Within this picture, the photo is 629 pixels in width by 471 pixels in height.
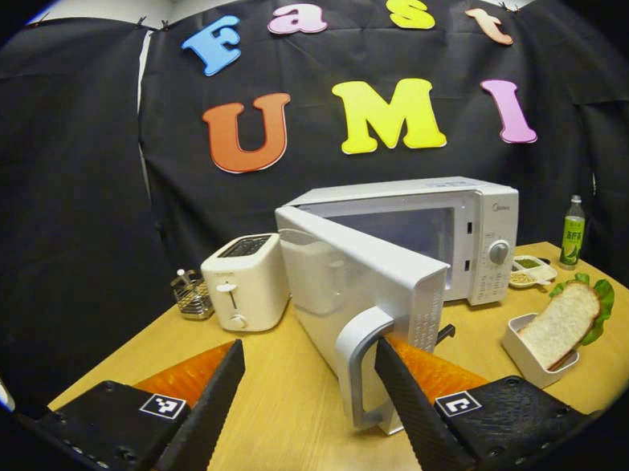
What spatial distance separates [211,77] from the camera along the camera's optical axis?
0.718 m

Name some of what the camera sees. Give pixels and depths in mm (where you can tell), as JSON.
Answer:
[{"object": "green bottle", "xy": [573, 233]}, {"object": "microwave door handle", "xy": [357, 368]}, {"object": "white toaster", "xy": [244, 280], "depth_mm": 424}, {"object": "counter", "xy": [285, 424], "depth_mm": 236}]

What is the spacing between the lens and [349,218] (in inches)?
17.47

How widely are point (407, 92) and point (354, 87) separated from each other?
183 mm

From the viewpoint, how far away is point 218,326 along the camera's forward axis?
0.486m

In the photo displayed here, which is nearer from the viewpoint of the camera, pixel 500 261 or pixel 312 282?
pixel 312 282

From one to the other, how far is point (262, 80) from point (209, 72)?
226mm

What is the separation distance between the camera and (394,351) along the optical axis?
12.1 centimetres

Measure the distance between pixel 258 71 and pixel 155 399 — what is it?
0.991 m

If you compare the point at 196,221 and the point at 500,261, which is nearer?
the point at 500,261

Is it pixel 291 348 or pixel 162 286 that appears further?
pixel 162 286

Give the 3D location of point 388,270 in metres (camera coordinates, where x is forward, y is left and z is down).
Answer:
(0.143, -0.043, 0.023)

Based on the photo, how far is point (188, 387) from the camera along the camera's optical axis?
0.084 meters

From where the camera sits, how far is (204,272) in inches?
16.95

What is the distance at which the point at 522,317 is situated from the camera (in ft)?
0.979

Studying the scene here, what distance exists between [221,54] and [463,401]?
113.6 cm

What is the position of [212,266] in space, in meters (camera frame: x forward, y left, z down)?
(0.429, 0.182, 0.063)

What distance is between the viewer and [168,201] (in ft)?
2.669
